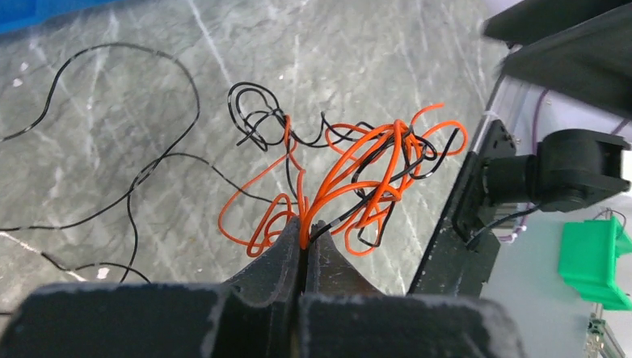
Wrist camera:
Question: Along the optical axis, what's the offset from the point at 162,190 to the point at 263,195? Answer in mm. No need to be exact. Answer in JSON.
Answer: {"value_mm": 44}

Question: So how far away from us is the point at 273,275 in this picture? Answer in mm. No need to be exact. Answer in JSON.
Answer: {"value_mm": 86}

Question: distance from camera to the point at 484,192? Answer in mm. No need to be exact. Answer in JSON.
Answer: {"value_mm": 463}

Question: What is the distance between the point at 215,145 and the point at 273,275, measured point to point? Answer in mm. No need to be exact. Answer in JSON.
Answer: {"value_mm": 202}

Question: Less than 700 mm between the lens and the point at 403,250? Answer in JSON.
Answer: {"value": true}

